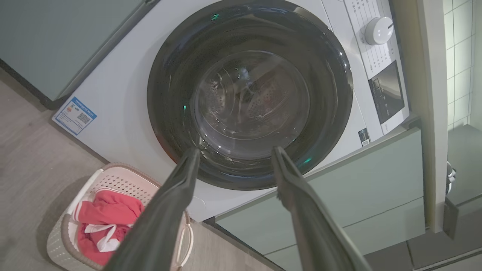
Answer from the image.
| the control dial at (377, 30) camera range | 39 centimeters |
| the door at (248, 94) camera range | 48 centimeters |
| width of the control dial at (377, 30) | 7 centimeters |
